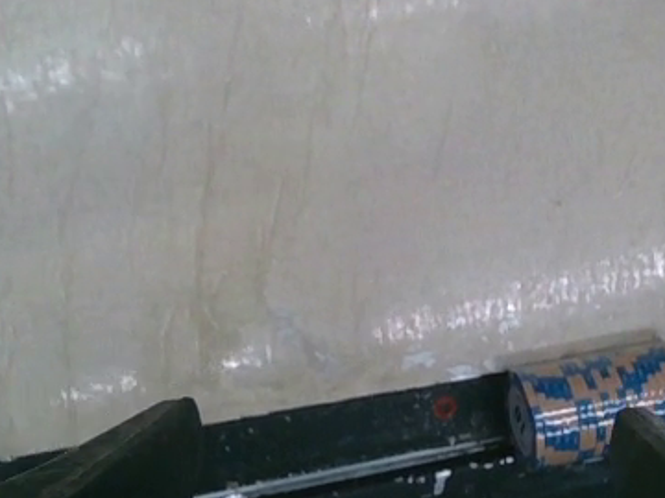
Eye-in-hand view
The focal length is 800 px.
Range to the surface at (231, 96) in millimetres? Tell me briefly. Roughly 279 millimetres from the viewpoint.
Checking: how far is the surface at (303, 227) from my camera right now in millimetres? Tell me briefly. Its depth is about 290 millimetres.
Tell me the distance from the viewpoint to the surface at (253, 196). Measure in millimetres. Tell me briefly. It's 287 millimetres away.
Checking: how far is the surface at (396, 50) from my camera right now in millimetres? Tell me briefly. I'd say 279 millimetres.
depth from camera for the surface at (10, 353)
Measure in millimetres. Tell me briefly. That's 293 millimetres.
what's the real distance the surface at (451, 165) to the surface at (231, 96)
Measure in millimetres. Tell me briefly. It comes to 80 millimetres.
